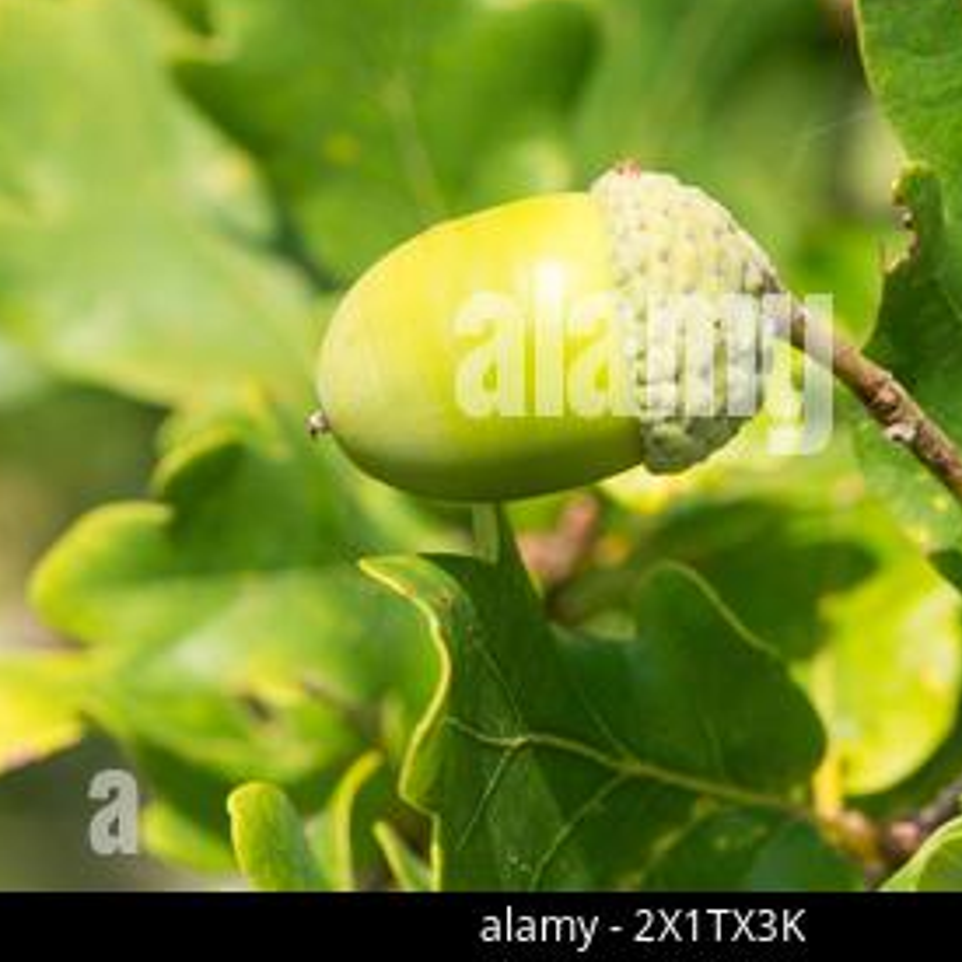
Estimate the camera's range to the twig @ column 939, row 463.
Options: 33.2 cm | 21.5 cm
21.5 cm

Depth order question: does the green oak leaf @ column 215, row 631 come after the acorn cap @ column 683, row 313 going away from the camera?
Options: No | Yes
Yes

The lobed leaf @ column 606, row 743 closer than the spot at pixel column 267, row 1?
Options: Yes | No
Yes

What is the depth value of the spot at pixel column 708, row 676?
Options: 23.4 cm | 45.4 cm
23.4 cm

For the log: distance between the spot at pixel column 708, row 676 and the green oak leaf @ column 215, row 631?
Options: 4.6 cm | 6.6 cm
4.6 cm

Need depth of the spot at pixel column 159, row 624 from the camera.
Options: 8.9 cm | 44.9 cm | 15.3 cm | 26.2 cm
26.2 cm

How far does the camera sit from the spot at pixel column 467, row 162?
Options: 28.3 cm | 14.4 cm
28.3 cm

